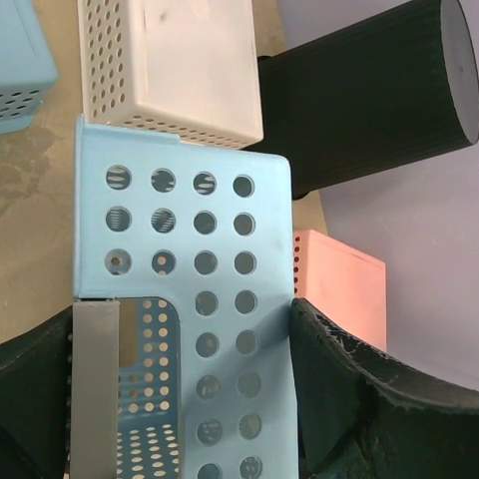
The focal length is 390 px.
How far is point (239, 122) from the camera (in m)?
0.427
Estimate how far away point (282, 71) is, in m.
0.512
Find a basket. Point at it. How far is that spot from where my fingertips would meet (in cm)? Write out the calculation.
Where the fingertips would meet: at (190, 308), depth ≈ 14.8 cm
Basket: at (170, 65), depth ≈ 35.8 cm
Forward = object depth - fingertip depth = 35.8 - 14.8 = 21.0 cm
Right of the fingertips ≈ -3.0 cm
Down from the fingertips ≈ -18.9 cm
Distance = √(forward² + right² + down²) = √(21.0² + (-3.0)² + (-18.9)²) = 28.4 cm
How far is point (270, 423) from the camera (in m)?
0.136
